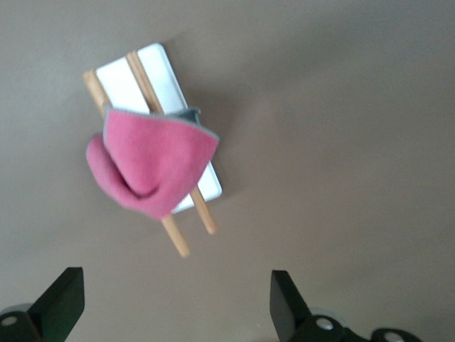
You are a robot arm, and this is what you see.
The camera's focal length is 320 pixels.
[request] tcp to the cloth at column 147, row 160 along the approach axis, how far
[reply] 18.4 centimetres in the pointing direction.
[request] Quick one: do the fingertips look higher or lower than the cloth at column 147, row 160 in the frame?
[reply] The fingertips are lower in the frame.
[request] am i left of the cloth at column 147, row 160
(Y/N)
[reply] N
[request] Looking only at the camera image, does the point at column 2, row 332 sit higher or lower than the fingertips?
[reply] The point at column 2, row 332 is lower in the camera image.
